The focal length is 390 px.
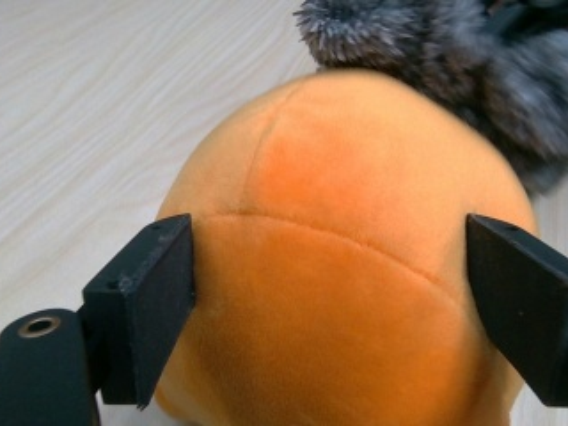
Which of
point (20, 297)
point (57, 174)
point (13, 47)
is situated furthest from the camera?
point (13, 47)

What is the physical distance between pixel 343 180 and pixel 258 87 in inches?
8.70

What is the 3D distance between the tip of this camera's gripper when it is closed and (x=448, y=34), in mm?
78

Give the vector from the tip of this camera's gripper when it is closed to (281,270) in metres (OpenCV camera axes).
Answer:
(-0.013, 0.005, -0.029)

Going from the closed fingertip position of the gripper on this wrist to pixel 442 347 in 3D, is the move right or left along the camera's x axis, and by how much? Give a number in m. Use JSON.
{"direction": "right", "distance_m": 0.021}

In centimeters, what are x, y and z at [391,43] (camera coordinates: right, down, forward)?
(3.5, -5.5, 12.3)

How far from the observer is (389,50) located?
12.4cm

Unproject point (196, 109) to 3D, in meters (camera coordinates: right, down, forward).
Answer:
(-0.061, -0.072, 0.268)

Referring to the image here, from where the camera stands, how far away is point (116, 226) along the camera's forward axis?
7.88 inches

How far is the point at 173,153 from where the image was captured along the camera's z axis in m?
0.237

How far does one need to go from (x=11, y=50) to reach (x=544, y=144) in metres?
0.377

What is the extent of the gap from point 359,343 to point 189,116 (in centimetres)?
22.0

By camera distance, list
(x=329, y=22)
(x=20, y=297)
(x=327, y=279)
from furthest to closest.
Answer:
(x=20, y=297) → (x=329, y=22) → (x=327, y=279)

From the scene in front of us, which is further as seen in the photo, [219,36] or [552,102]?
[219,36]

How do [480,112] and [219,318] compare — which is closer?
[219,318]

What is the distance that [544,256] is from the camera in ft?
0.234

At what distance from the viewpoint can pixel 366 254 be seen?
0.081 m

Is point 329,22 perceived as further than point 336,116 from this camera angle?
Yes

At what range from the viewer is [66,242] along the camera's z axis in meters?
0.193

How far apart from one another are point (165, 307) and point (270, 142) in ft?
0.142

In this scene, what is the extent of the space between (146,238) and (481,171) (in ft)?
0.271

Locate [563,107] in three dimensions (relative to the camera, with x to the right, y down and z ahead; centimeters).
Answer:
(9.5, -3.6, 12.8)

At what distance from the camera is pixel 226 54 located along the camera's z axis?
12.52 inches

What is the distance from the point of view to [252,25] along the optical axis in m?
0.353

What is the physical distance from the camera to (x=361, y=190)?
0.085m

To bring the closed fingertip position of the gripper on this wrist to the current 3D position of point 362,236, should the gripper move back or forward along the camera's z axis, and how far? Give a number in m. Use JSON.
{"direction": "back", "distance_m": 0.031}

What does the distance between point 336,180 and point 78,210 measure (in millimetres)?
171
